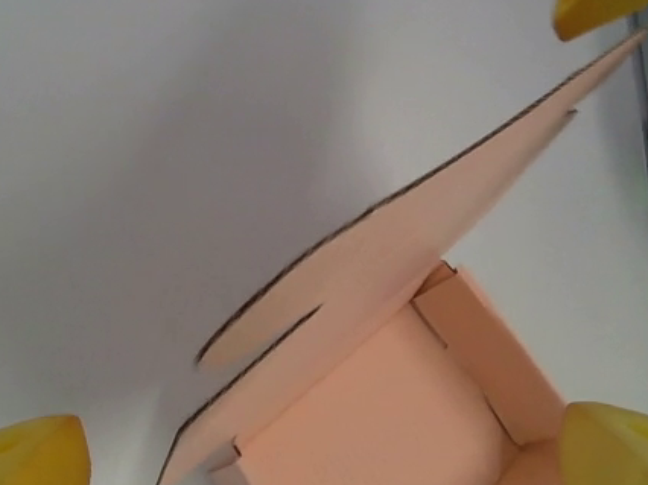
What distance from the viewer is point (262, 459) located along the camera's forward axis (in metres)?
0.260

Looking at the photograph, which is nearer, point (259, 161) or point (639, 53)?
point (259, 161)

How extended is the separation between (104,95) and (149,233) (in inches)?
3.09

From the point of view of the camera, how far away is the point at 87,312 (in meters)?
0.250

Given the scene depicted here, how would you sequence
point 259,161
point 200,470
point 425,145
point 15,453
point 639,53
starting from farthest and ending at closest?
point 639,53
point 425,145
point 259,161
point 200,470
point 15,453

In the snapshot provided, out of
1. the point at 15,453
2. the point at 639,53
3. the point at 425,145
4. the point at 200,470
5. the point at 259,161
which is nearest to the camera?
the point at 15,453

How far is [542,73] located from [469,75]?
0.296 feet

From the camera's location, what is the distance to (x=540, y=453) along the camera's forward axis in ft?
1.034

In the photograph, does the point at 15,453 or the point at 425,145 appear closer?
the point at 15,453

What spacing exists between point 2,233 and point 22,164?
0.035 meters

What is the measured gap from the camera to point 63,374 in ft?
0.773

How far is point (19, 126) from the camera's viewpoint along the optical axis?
0.877 feet

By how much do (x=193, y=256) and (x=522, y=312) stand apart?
0.679ft

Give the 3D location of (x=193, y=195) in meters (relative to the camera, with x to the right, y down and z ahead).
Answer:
(-0.065, -0.024, 0.297)

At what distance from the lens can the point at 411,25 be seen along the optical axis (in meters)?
0.441

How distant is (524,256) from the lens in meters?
0.393

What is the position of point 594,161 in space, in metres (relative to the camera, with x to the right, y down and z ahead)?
(0.215, -0.064, 0.479)

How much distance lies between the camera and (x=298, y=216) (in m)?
0.322

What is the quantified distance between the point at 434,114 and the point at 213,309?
21.9cm

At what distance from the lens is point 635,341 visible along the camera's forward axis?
41.2cm

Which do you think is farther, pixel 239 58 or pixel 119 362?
pixel 239 58

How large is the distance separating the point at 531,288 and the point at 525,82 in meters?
0.187

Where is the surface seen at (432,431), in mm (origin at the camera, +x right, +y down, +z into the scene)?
(55, 95, 307)
